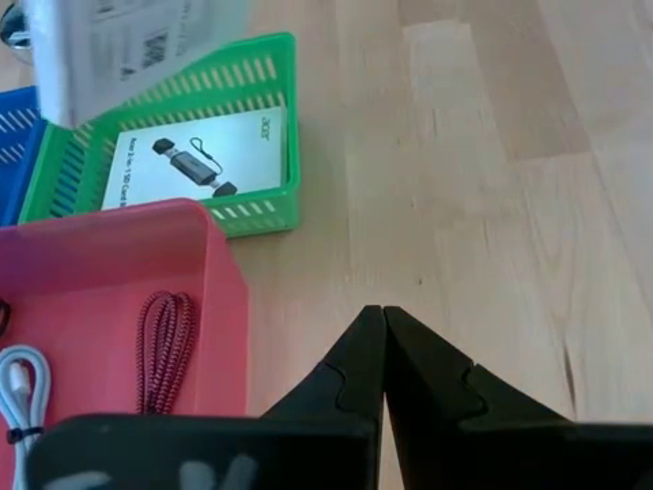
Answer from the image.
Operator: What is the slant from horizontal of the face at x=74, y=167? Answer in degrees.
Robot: 77 deg
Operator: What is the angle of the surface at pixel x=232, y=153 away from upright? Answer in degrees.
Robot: 90 deg
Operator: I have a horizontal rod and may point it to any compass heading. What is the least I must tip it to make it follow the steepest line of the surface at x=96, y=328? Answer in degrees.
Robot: 1 deg
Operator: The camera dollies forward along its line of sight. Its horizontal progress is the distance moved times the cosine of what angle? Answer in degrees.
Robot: 62 deg
